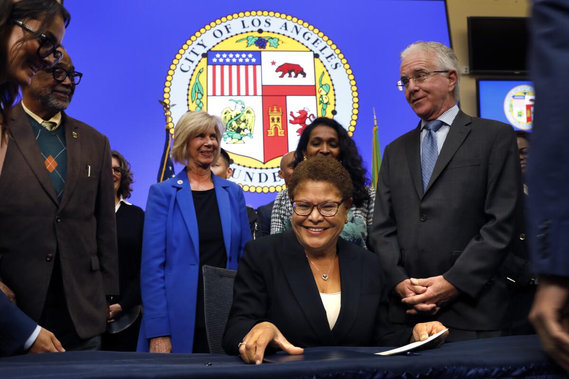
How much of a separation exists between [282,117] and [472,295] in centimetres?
341

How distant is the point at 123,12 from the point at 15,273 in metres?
3.51

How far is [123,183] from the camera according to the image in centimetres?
401

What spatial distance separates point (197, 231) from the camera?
3039mm

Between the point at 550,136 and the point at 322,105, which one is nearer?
the point at 550,136

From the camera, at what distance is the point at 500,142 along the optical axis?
2.38 m

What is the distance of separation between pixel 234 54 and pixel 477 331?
3815 millimetres

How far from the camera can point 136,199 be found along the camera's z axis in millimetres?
5039

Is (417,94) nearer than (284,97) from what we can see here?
Yes

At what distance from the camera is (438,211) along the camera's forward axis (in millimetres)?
2361

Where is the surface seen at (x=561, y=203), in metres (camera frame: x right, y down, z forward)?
(0.40, 0.02, 0.84)

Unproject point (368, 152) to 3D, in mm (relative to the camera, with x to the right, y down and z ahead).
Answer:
(760, -336, 5301)

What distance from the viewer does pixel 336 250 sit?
2.24 m

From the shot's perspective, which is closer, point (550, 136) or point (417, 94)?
point (550, 136)

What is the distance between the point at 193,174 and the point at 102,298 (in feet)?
3.34

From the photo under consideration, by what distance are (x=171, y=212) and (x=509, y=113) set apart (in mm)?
4343

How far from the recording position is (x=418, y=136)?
263 cm

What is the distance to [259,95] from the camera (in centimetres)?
540

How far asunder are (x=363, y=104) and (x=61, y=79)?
339 cm

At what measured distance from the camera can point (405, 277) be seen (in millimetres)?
2318

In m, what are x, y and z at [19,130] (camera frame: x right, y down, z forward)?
(-1.07, -0.24, 2.37)

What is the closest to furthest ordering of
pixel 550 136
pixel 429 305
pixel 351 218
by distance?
pixel 550 136, pixel 429 305, pixel 351 218

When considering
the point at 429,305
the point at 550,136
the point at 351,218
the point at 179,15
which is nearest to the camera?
the point at 550,136
